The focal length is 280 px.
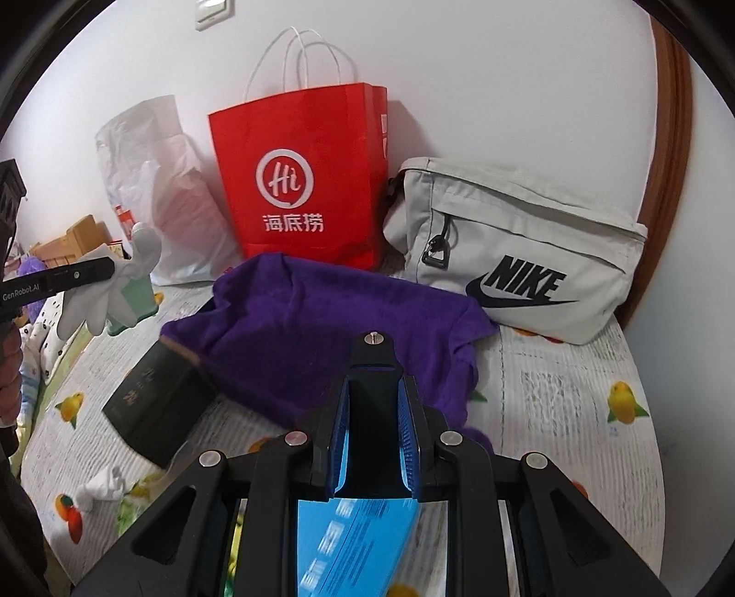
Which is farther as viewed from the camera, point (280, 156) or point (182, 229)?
point (182, 229)

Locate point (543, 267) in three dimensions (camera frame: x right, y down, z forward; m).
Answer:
(0.191, -0.051, 0.275)

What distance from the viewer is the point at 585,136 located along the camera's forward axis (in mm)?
291

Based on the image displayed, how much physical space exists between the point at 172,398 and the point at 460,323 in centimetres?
31.2

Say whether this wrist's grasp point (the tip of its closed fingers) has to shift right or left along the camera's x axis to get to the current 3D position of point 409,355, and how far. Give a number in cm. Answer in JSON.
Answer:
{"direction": "right", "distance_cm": 3.8}

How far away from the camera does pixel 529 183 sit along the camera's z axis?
27.2 centimetres

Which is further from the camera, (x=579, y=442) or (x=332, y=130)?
(x=332, y=130)

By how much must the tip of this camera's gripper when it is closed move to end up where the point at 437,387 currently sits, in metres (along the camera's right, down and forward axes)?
(0.061, 0.037, 0.138)

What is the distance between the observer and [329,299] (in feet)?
1.252

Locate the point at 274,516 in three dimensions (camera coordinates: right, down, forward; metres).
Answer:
(-0.021, 0.043, 0.046)

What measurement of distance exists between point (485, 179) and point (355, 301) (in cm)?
22.3

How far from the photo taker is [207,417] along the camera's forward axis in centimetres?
25.1

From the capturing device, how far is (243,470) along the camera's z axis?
6.4 centimetres

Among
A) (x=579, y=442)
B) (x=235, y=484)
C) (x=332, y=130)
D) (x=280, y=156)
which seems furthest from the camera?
(x=280, y=156)

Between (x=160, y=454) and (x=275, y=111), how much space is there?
0.404 metres

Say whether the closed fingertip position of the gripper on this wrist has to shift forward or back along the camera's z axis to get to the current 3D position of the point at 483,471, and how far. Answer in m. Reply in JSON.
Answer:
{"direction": "back", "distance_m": 0.070}

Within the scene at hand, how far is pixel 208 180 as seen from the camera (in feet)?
1.503

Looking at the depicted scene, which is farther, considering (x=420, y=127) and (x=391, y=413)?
(x=420, y=127)

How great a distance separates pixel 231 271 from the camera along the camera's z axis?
0.380m

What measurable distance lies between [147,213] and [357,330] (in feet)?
1.169

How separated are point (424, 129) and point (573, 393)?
41.4 centimetres

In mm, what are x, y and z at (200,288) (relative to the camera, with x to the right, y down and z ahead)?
(-300, -42, 424)

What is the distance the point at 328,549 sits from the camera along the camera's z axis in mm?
124

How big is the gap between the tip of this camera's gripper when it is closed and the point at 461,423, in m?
0.125

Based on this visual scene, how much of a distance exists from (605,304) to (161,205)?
619 mm

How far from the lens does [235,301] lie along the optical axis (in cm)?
36.6

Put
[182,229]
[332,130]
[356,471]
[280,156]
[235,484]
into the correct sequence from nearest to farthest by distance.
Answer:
[235,484]
[356,471]
[332,130]
[280,156]
[182,229]
